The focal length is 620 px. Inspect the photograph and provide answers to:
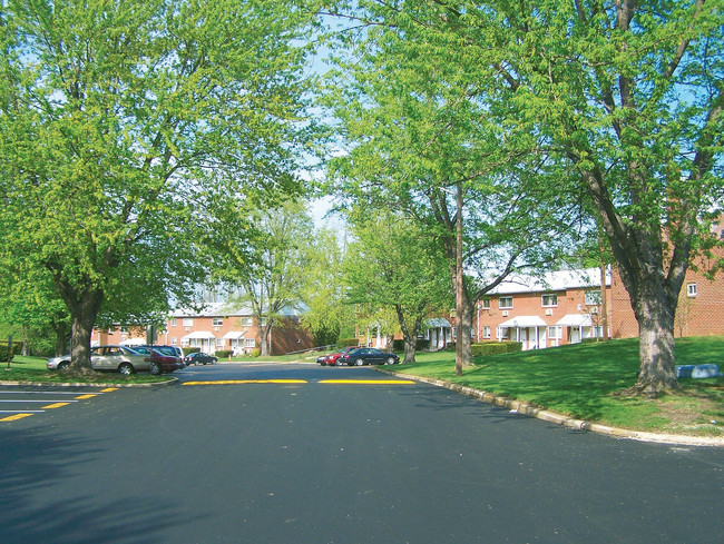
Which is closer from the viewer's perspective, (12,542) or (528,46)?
(12,542)

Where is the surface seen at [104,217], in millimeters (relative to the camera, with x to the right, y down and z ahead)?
(-8634, -1827, 20703)

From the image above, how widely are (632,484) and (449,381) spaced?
1603cm

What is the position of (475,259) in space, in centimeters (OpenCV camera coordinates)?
(572, -62, 3130)

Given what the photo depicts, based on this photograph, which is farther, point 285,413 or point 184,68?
point 184,68

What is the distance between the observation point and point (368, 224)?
37.2 m

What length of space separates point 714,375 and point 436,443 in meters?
10.3

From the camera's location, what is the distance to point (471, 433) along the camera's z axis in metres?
11.3

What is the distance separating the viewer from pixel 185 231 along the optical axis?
21.7 metres

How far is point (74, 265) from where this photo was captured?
70.2 ft

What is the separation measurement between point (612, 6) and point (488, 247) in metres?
16.4

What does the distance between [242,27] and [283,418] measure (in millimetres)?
15461

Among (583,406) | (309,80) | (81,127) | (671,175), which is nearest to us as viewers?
(671,175)

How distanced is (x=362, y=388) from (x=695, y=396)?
37.3 feet

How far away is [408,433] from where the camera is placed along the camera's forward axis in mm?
11234

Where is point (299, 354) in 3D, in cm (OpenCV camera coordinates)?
(-711, 931, 6988)

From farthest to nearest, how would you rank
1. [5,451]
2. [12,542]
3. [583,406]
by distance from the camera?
[583,406]
[5,451]
[12,542]

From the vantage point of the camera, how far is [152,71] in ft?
73.6

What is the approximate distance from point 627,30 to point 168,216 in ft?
49.4

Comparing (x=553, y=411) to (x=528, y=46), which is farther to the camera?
(x=553, y=411)

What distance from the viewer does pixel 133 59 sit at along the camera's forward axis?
22672mm

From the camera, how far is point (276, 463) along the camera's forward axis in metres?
8.49

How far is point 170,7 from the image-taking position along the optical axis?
23422 mm
